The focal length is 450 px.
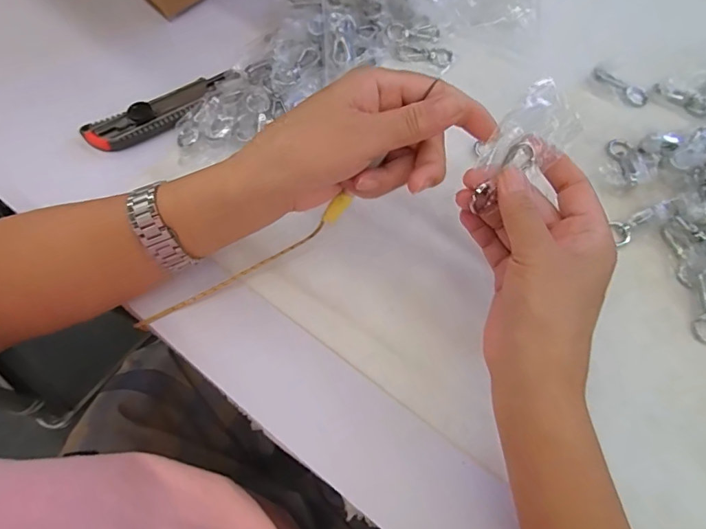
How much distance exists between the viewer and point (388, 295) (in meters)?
0.36

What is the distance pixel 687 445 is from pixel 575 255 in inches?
7.19

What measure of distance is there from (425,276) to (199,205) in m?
0.18

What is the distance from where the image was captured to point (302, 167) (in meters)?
0.28

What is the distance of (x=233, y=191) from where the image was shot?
290 mm

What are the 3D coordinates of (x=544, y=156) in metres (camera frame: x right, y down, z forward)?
(0.130, -0.074, 0.307)

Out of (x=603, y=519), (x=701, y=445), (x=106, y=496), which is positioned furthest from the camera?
(x=701, y=445)

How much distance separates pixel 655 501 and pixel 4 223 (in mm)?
488

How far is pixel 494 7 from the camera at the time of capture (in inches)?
18.16

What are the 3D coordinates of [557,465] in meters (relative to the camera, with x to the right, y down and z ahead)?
(0.108, 0.107, 0.238)

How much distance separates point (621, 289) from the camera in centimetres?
36.6

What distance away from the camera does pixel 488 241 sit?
34.0 centimetres

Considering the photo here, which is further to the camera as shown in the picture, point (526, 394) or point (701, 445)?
point (701, 445)

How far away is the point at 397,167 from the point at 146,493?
28.1 cm

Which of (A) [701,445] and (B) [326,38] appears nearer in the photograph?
(A) [701,445]

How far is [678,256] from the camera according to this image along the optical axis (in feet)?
1.22

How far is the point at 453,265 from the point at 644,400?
170 millimetres

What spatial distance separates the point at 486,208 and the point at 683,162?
8.22 inches

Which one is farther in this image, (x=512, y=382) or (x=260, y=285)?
(x=260, y=285)

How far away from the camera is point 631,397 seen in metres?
0.33

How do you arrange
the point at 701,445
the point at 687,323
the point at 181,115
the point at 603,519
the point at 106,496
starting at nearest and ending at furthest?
1. the point at 603,519
2. the point at 106,496
3. the point at 701,445
4. the point at 687,323
5. the point at 181,115

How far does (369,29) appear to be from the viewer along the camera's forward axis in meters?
0.46

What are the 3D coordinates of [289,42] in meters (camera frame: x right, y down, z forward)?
(-0.062, -0.219, 0.447)
